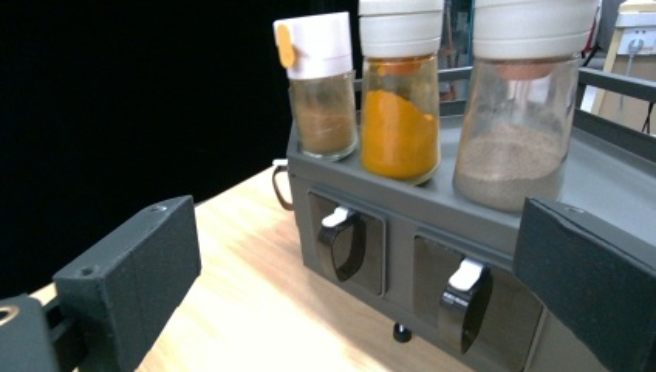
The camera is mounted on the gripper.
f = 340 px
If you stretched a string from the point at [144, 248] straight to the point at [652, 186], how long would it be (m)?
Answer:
approximately 0.315 metres
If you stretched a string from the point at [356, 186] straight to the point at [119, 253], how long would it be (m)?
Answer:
approximately 0.186 metres
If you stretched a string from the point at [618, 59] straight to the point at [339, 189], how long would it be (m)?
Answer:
approximately 1.690 metres
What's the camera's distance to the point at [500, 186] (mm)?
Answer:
approximately 196 millimetres
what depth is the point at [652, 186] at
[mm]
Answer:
approximately 235 millimetres
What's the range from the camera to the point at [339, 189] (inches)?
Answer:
approximately 10.0 inches
